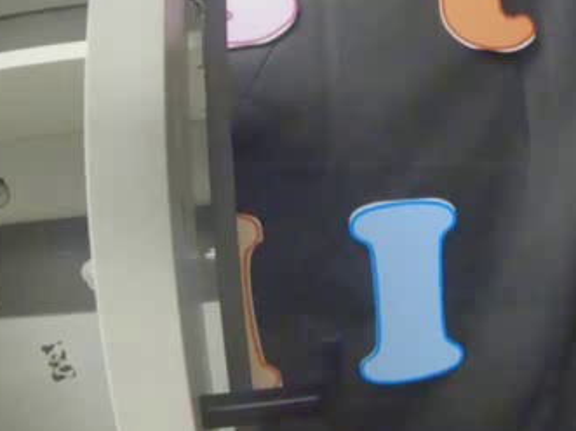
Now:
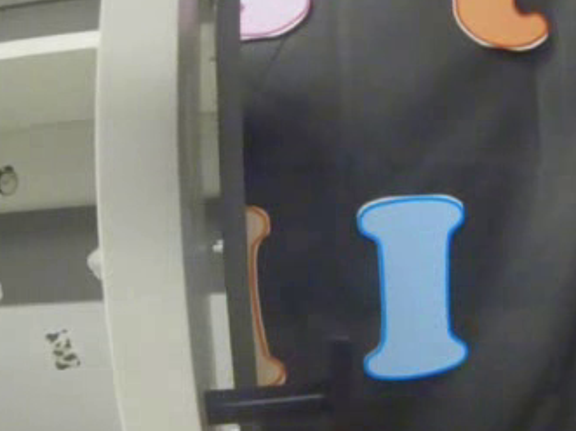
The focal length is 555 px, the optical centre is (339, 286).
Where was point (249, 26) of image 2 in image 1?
[237, 34]
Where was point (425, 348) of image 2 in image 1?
[420, 351]
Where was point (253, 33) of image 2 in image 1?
[240, 41]
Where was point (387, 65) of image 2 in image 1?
[375, 69]
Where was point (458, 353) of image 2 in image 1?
[454, 356]
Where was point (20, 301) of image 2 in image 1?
[14, 313]
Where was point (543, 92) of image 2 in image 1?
[532, 94]
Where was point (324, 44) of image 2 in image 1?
[312, 50]
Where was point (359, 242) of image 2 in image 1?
[351, 247]
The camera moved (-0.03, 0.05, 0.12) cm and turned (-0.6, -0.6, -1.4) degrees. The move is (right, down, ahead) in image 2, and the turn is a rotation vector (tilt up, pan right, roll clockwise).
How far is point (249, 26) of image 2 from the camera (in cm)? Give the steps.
In image 1: (237, 34)
Lens distortion: too large to triangulate
Depth ≈ 72.3 cm
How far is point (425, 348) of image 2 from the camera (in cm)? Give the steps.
In image 1: (420, 351)
Lens distortion: too large to triangulate
Depth ≈ 82.7 cm
